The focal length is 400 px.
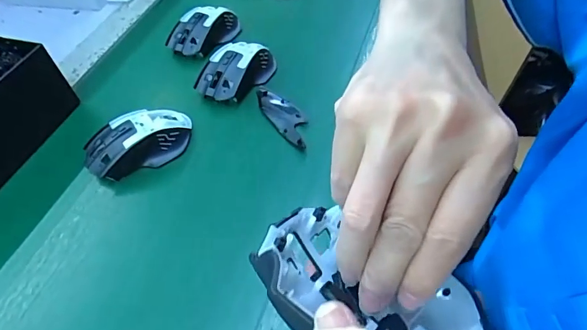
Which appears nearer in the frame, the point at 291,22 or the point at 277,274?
the point at 277,274

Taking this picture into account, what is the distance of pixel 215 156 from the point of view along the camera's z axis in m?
0.44

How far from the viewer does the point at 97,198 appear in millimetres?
412

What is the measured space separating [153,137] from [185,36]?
0.19 metres

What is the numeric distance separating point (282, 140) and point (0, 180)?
31.4 centimetres

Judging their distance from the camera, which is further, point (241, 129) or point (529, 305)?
point (241, 129)

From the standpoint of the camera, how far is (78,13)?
0.65 meters

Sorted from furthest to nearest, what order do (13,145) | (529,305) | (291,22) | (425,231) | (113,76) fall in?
(291,22) → (113,76) → (13,145) → (529,305) → (425,231)

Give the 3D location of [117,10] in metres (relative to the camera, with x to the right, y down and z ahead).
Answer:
(-0.283, -0.249, 0.650)

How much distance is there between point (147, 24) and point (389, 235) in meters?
0.58

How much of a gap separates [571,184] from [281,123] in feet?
0.95

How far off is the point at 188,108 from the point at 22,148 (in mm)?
194

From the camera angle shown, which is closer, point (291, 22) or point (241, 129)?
point (241, 129)

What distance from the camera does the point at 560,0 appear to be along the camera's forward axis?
0.844ft

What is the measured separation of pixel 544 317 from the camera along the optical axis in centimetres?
23.8

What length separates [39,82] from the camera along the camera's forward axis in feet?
1.51

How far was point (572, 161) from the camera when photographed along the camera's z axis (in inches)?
9.09

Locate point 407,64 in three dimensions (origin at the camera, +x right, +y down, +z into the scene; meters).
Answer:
(0.048, -0.042, 0.168)

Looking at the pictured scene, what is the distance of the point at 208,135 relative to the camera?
0.46 metres

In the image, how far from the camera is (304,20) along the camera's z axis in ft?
2.14

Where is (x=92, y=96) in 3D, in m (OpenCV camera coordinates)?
(-0.259, -0.088, 0.519)

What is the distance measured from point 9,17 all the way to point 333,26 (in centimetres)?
53.6

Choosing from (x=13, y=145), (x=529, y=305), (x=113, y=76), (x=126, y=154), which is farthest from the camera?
(x=113, y=76)
